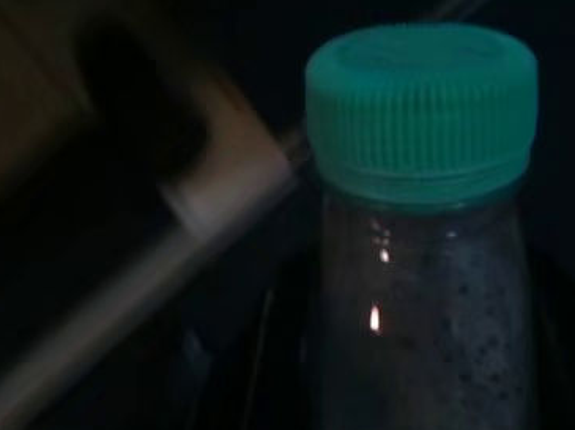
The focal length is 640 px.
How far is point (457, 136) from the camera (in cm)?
7.0
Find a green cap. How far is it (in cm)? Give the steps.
Location: (422, 112)
Endpoints: (306, 117), (536, 117)
Apparent size = 536 - 306 = 230 px
Actual size ≈ 2.7 cm
Depth = focal length * actual size / apparent size = 640 * 2.7 / 230 = 7.5 cm
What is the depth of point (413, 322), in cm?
7.7
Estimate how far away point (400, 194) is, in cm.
7.3
